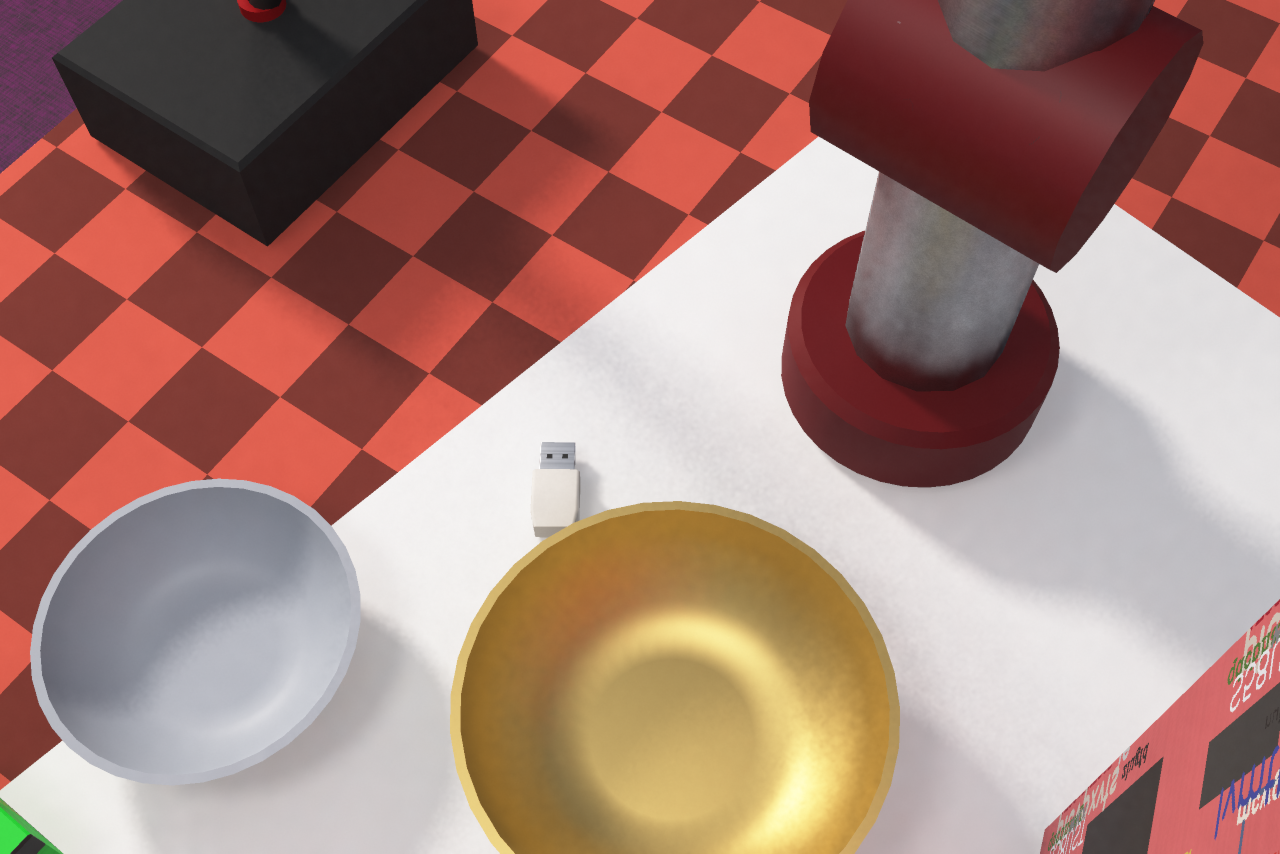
Judging by eye, the bowl at (195, 632) is 45.0 centimetres from the camera.
The z-distance from the camera to the USB stick at (555, 489) is 46.9 centimetres.
Of point (291, 139) and point (853, 127), nearest the camera position is point (853, 127).
Going straight from the USB stick at (555, 489) to the bowl at (195, 632) covers 12.5 centimetres.
Of point (1070, 319) and point (1026, 20), the more remote from the camera is point (1070, 319).
Point (1057, 337) and point (1070, 319) are 4.6 centimetres apart.
